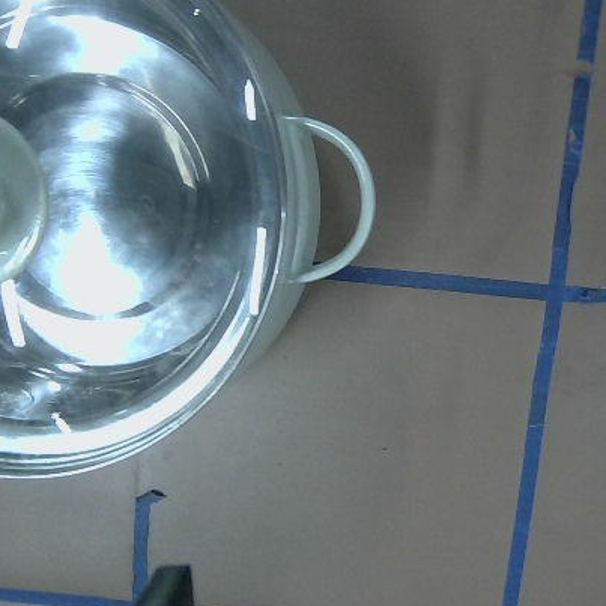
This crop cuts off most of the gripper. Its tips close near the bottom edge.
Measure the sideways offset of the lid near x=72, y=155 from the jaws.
Left 16.2 centimeters.

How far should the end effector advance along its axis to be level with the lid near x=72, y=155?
23.2 centimeters.

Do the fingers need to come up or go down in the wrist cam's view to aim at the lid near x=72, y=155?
Up.

